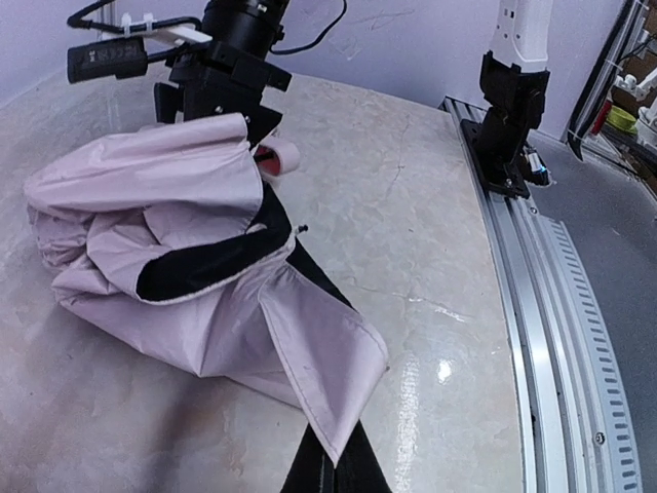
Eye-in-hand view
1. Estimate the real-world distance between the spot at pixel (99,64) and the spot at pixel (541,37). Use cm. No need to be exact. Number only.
44
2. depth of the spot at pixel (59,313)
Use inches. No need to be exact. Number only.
8
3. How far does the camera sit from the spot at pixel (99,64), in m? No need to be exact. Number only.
0.17
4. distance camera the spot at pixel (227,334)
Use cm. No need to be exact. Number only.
16
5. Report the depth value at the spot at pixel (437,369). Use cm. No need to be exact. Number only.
23
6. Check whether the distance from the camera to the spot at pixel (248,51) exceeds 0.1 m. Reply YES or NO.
YES.
